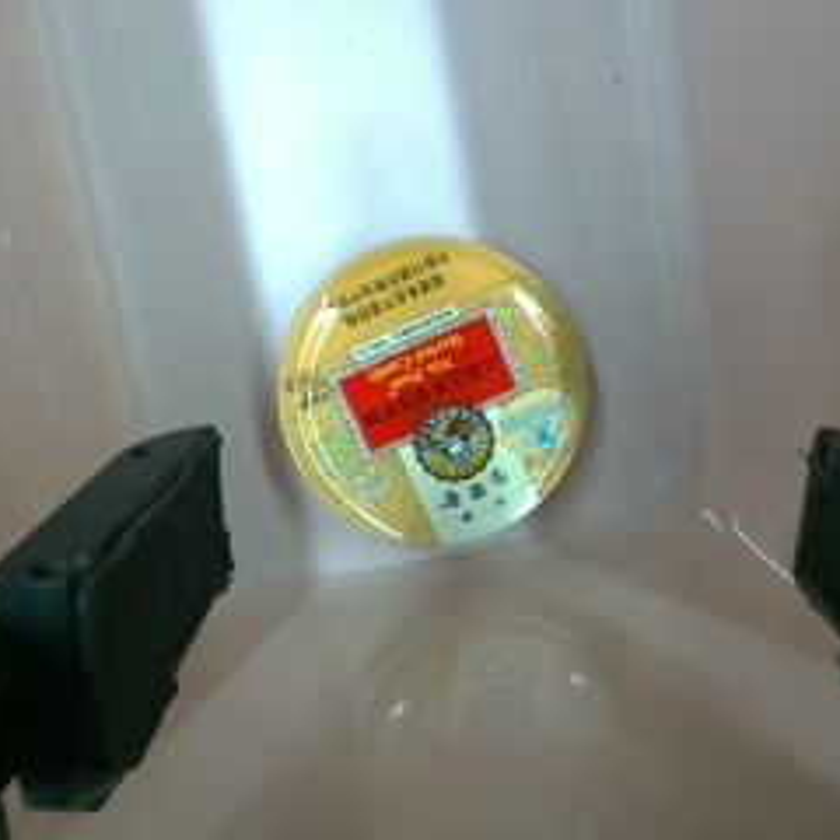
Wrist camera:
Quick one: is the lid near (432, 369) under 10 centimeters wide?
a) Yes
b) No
a
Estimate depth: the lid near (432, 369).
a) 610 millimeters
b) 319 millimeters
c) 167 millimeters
c
